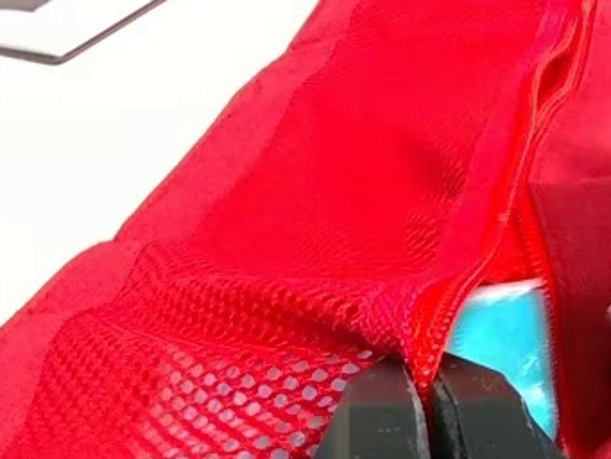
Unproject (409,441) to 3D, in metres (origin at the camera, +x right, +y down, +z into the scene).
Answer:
(0.010, 0.021, 0.067)

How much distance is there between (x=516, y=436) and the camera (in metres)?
0.067

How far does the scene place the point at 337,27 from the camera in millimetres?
324

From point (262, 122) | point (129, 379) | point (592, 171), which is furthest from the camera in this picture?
point (262, 122)

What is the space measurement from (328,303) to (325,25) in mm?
246

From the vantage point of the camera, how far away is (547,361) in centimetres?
12.9

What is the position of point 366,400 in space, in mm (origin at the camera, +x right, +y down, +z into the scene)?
(6, 18, 73)

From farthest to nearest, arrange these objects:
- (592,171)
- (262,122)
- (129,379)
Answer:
1. (262,122)
2. (592,171)
3. (129,379)

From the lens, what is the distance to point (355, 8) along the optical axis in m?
0.334

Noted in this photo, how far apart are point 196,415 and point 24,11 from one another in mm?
415

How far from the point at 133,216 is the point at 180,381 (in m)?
0.142

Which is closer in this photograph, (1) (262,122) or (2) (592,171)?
(2) (592,171)

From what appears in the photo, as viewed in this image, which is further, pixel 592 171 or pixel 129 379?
pixel 592 171

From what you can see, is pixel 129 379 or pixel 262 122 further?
pixel 262 122

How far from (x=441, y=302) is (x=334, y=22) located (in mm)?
260

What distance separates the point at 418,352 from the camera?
0.084 m

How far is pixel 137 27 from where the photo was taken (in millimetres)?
469

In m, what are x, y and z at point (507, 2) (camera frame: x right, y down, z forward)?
(0.082, -0.091, 0.289)

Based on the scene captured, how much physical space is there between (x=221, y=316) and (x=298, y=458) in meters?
0.041

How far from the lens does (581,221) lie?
16.2 centimetres

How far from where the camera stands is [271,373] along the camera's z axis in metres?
0.111

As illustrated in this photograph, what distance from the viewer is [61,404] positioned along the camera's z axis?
131mm

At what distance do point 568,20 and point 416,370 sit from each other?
22.0 cm
